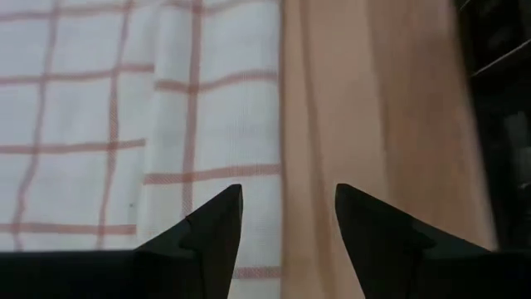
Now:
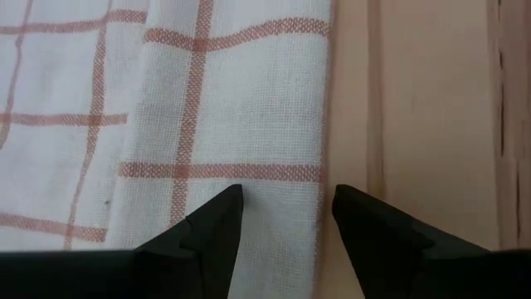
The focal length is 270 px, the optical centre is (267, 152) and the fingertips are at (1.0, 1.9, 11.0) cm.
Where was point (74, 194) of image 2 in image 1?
[102, 202]
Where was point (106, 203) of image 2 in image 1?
[131, 206]
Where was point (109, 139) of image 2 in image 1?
[127, 159]
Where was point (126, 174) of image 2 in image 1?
[150, 182]
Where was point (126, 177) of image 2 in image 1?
[150, 185]
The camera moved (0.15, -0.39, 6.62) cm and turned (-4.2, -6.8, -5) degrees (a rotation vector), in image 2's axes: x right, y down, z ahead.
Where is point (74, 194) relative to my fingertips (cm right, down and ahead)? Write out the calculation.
Match in image 1: (102, 202)
Lens distortion: small
With the camera's turn undone = (102, 202) rotated by (4.2, 6.8, 5) degrees = (142, 167)
Parallax in x = 142 - 74 = 68 px
Pixels from centre = 142 - 267 = -125 px
Depth = (focal length * move right - pixels from centre * move ahead) / parallax = (270 * 0.15 - (-125) * 6.62) / 68 = (40.5 - (-827.5)) / 68 = 868 / 68 = 12.8 cm
Right of the camera: about -9.3 cm
Down from the camera: about 2.0 cm
Offset = (right, down, depth) - fingertips = (-9.3, 2.0, 12.8) - (1.0, 1.9, 11.0) = (-10.3, 0.1, 1.8) cm
Between the fingers? no
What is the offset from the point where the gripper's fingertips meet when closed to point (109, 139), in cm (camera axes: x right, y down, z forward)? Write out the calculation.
Match in image 1: (127, 159)
Lens distortion: small
With the camera's turn undone = (127, 159) rotated by (4.2, 6.8, 5) degrees = (166, 129)
Parallax in x = 166 - 109 = 57 px
Pixels from centre = 166 - 267 = -101 px
Depth = (focal length * move right - pixels from centre * move ahead) / parallax = (270 * 0.15 - (-101) * 6.62) / 57 = (40.5 - (-668.62)) / 57 = 709.12 / 57 = 12.4 cm
Right of the camera = (x - centre x) * depth / focal length = (109 - 267) * 12.4 / 270 = -7.3 cm
Down from the camera = (y - centre y) * depth / focal length = (139 - 152) * 12.4 / 270 = -0.6 cm
Offset = (right, down, depth) - fingertips = (-7.3, -0.6, 12.4) - (1.0, 1.9, 11.0) = (-8.3, -2.5, 1.4) cm
Between the fingers? no
